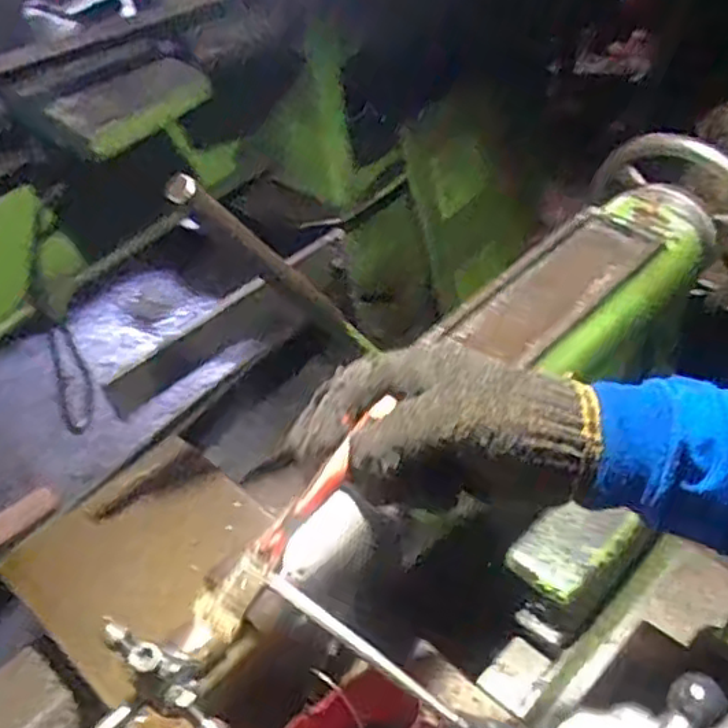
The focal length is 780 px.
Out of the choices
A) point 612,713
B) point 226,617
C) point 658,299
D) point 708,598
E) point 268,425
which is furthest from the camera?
point 268,425

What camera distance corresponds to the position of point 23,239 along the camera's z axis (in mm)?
1518

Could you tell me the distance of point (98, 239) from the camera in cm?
153.8

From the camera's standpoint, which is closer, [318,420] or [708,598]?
[318,420]

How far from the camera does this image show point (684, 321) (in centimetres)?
104.0

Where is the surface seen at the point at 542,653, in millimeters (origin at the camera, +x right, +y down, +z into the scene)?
(169, 275, 720)

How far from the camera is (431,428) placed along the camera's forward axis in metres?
0.397

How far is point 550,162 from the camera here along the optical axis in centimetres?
116.3

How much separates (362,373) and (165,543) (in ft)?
1.302

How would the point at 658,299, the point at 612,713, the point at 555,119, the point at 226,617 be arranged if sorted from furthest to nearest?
the point at 555,119
the point at 658,299
the point at 612,713
the point at 226,617

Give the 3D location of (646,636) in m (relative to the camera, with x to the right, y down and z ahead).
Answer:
(0.206, 0.199, 0.551)

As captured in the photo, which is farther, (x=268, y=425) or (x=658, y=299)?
(x=268, y=425)

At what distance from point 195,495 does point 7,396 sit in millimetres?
1059

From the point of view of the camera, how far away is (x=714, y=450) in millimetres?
410

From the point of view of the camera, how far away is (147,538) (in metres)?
0.737

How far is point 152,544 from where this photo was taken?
733 mm

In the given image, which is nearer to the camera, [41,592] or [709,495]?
[709,495]

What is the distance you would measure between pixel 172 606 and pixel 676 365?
0.762m

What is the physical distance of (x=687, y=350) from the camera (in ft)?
3.511

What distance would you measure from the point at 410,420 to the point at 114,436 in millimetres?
1413

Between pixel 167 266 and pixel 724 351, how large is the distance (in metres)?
1.049

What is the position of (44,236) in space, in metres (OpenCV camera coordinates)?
(-0.615, -0.244, 1.526)

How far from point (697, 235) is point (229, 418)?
1028 millimetres
